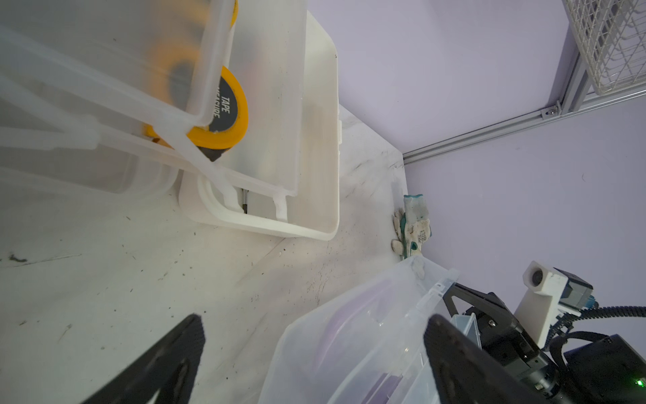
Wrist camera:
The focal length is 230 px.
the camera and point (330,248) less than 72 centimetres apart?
yes

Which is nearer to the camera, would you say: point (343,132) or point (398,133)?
point (343,132)

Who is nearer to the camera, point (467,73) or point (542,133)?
point (467,73)

